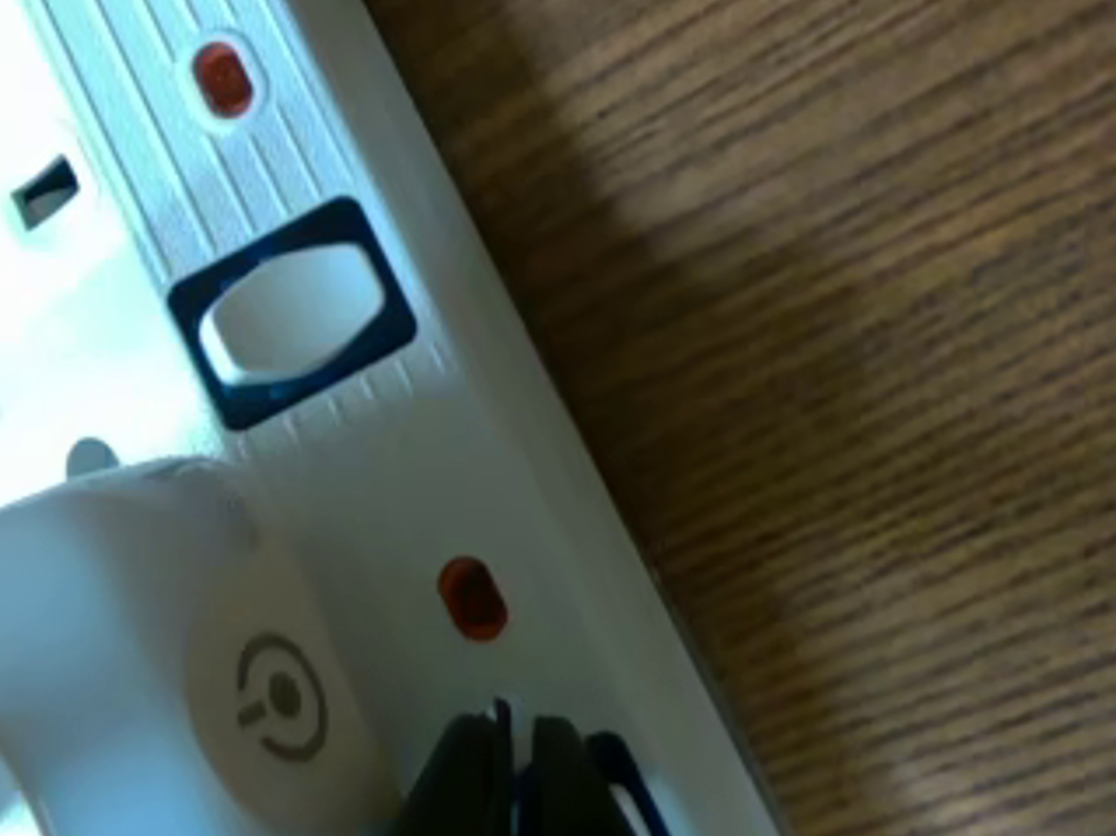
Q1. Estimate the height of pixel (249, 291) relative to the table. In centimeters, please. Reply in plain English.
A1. Its height is 2.3 cm.

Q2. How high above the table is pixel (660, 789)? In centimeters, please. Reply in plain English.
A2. Its height is 1.8 cm.

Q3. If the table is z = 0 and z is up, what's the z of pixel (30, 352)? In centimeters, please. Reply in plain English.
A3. It's 2.5 cm up.

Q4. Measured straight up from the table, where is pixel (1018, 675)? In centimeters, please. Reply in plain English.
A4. Its height is 0.0 cm.

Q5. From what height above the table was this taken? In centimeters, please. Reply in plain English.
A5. It's 11.0 cm up.

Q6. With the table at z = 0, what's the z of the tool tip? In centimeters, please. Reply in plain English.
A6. The tips are 2.7 cm up.

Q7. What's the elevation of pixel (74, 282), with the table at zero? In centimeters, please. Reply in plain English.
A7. Its height is 2.6 cm.

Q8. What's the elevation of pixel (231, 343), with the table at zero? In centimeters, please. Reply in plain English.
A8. It's 2.4 cm up.

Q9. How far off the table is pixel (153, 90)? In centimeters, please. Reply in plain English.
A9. It's 2.2 cm up.

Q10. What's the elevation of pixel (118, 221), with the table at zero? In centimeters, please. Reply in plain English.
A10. Its height is 2.6 cm.

